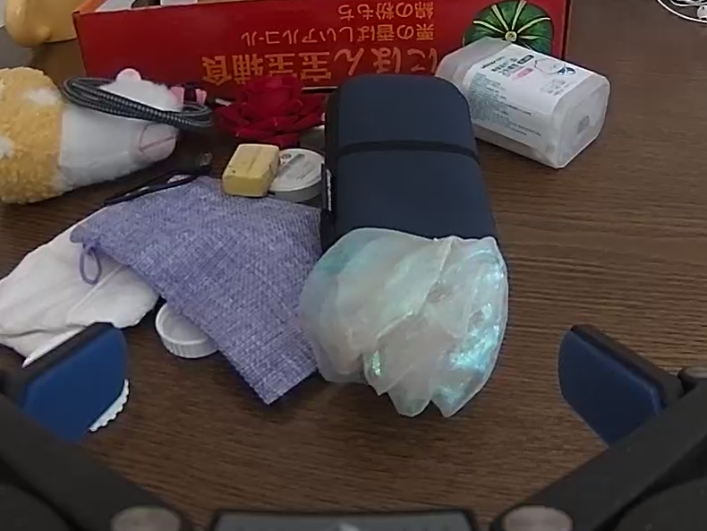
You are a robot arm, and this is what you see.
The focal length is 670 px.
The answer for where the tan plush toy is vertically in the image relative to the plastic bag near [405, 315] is up.
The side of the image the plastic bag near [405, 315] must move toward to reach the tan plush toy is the left.
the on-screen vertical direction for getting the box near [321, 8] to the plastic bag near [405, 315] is down
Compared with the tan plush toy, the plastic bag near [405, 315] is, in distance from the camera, closer.
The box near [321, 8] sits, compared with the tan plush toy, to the right in the photo.
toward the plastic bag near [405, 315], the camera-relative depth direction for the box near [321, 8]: closer
